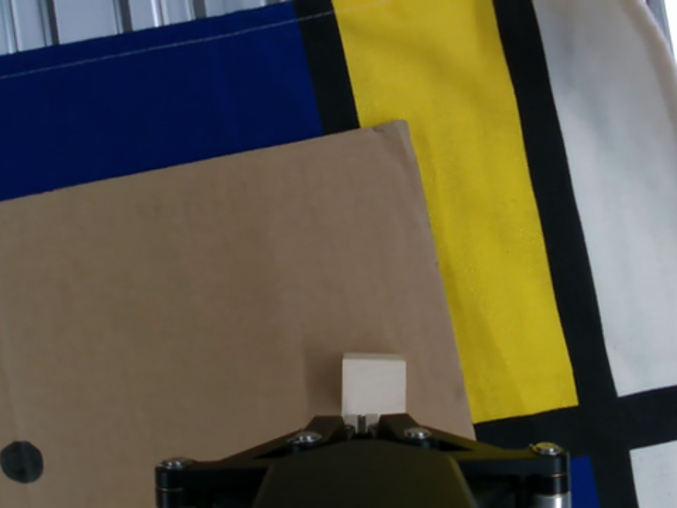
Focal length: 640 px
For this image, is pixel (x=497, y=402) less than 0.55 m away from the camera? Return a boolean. True
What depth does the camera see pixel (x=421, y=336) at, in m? 0.328
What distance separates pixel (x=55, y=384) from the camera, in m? 0.336
